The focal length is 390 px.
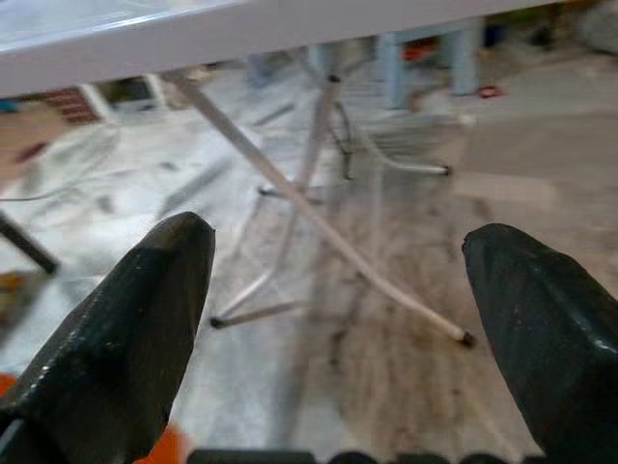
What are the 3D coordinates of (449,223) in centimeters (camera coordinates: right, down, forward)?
(37.3, -1.4, 103.9)

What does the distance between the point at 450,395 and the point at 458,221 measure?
452 millimetres

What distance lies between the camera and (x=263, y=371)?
0.885 m

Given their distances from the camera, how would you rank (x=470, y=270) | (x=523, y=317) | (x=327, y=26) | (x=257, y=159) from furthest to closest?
(x=257, y=159), (x=327, y=26), (x=470, y=270), (x=523, y=317)

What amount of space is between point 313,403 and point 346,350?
0.434ft

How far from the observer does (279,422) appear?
2.652 ft

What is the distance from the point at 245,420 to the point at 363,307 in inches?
14.11

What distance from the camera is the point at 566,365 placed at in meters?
0.064

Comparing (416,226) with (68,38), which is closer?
(68,38)

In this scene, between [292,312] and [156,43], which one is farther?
[292,312]

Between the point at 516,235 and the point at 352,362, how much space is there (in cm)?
82.1

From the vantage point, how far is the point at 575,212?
97.5 cm

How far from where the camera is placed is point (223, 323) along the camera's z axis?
3.261 ft

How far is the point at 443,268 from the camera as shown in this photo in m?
0.949

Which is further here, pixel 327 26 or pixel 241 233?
pixel 241 233

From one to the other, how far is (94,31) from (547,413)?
1.299 feet

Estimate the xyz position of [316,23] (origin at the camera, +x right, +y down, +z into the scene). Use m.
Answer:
(0.005, -0.159, 0.300)

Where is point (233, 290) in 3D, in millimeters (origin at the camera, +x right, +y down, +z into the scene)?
(-207, 167, 1064)

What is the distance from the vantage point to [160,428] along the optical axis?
7.0cm

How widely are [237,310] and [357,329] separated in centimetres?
31.9

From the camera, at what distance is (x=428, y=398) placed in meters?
0.783

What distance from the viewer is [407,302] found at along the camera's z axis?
0.825m

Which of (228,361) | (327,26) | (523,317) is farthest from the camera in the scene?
(228,361)
